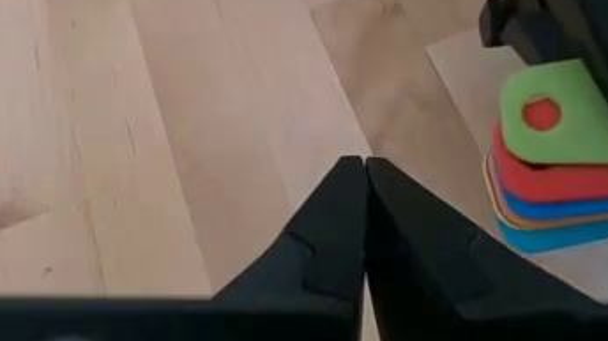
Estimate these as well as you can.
The green top handle at pixel (575,105) is positioned to the gripper's right.
The approach-axis offset between the TCP and the green top handle at pixel (575,105) is 4.7 centimetres.
